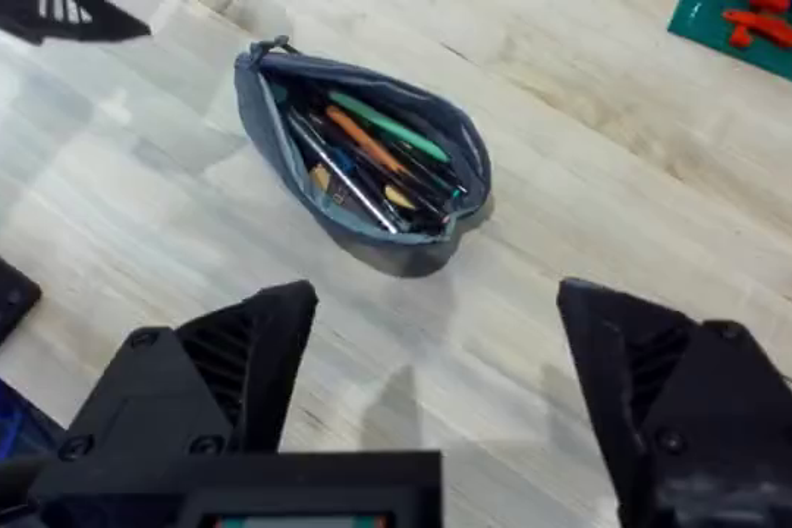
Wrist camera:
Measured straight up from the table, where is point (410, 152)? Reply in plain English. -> It's 3.2 cm up.
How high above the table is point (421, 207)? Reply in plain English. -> Its height is 3.6 cm.
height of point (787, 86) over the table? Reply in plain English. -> Its height is 0.0 cm.
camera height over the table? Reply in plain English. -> It's 43.7 cm up.
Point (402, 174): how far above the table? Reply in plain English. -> Its height is 3.9 cm.
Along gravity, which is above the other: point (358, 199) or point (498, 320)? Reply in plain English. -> It's point (358, 199).
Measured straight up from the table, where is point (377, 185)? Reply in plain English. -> It's 2.9 cm up.
